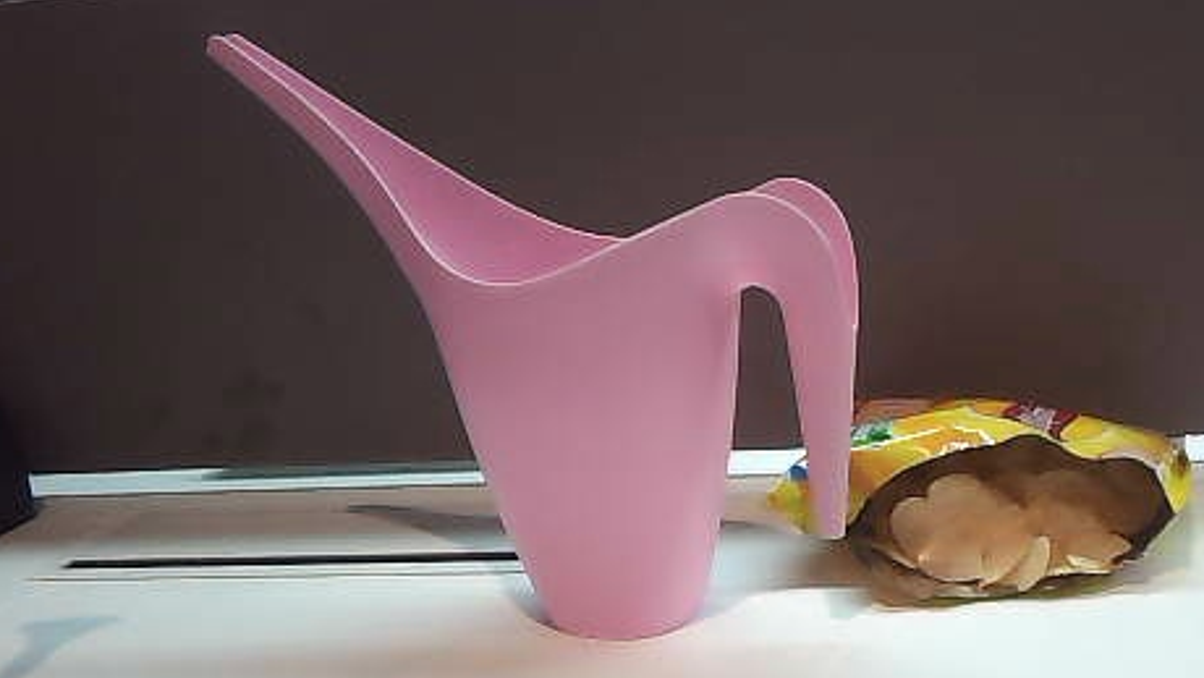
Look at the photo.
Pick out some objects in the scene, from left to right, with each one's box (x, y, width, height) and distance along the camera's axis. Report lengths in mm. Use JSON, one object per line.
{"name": "pink watering can", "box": [209, 34, 650, 605], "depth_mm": 523}
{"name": "yellow chip bag", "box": [770, 398, 421, 201], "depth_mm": 621}

